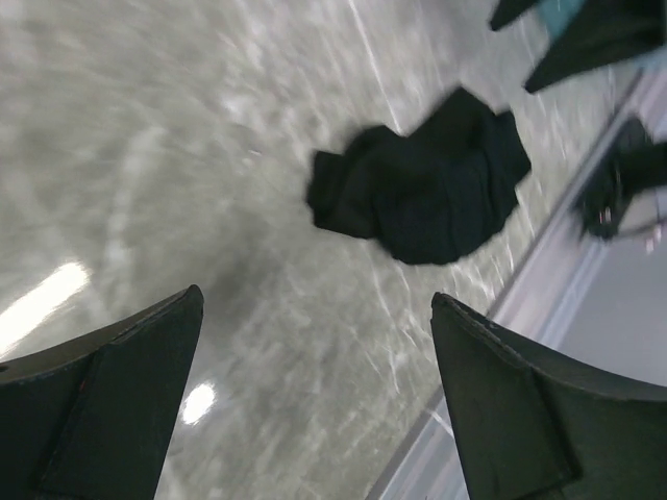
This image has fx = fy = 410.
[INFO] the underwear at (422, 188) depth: 12.4 in
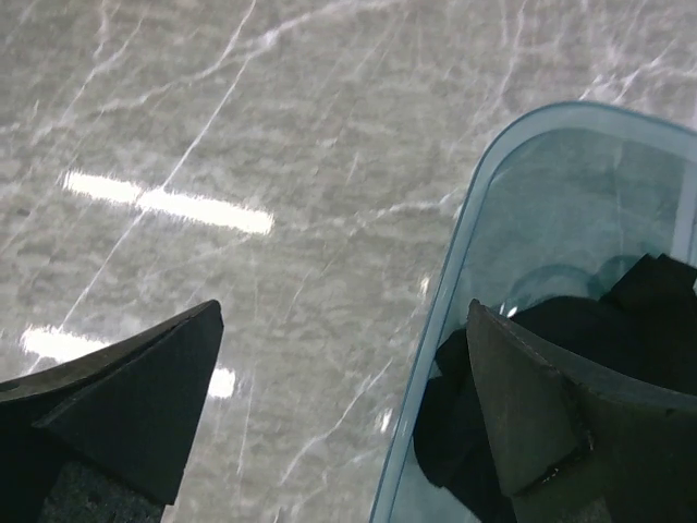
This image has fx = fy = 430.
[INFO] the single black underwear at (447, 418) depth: 11.6 in
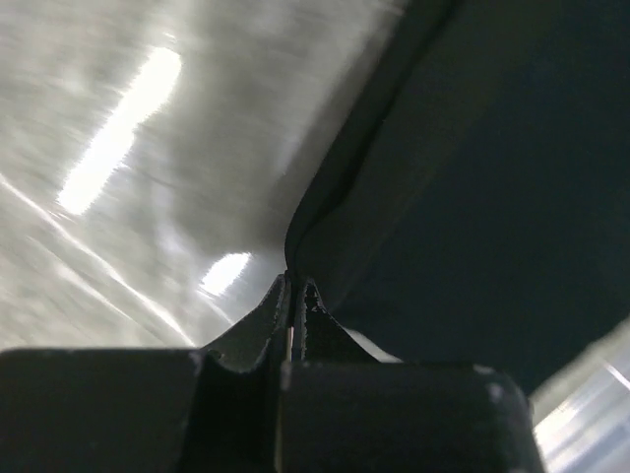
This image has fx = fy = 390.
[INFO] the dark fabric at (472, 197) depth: 6.7 in
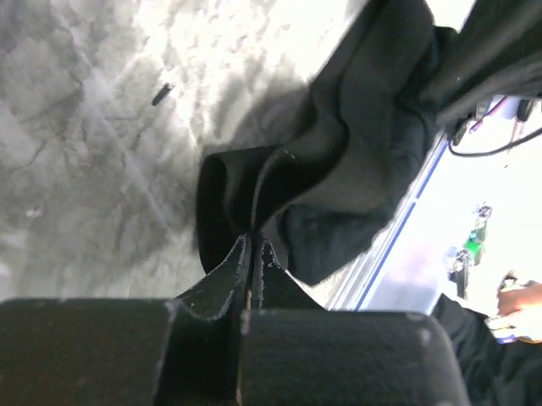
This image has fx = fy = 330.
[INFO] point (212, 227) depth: 6.3 in
